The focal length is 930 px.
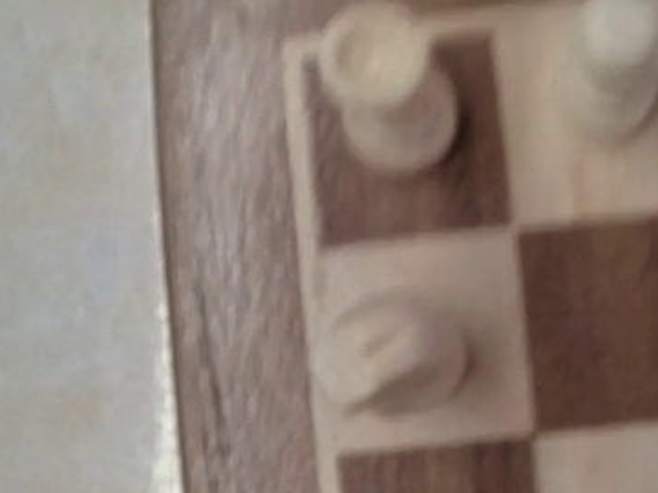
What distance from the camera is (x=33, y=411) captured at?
175mm

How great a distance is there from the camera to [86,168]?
17.9 cm

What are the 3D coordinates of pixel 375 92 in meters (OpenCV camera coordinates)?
(0.006, -0.019, 0.113)

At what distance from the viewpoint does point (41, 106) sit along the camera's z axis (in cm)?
18.3

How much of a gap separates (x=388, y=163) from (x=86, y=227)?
0.07m

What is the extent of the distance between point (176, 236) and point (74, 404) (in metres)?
0.05

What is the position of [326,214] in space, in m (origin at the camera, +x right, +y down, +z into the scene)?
(0.000, -0.005, 0.143)

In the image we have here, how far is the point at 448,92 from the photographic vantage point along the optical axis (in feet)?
0.45

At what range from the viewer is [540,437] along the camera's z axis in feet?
0.43

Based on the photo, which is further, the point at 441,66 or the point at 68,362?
the point at 68,362

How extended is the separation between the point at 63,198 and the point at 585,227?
0.329 feet

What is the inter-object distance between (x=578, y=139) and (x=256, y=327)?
0.06 m

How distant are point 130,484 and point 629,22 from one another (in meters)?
0.12

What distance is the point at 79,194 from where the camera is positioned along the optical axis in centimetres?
17.9

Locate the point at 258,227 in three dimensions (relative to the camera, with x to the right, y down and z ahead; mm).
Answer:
(-11, -3, 145)

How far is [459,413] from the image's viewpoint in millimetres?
135

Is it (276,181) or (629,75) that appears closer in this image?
(629,75)

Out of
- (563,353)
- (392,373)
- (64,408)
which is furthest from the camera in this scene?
(64,408)

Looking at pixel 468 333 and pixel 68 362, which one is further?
pixel 68 362

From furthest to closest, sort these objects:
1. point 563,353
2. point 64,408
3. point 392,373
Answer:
point 64,408 → point 563,353 → point 392,373

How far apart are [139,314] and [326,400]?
5.0cm

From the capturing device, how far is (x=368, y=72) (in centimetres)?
11.3

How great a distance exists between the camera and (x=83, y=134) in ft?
0.59
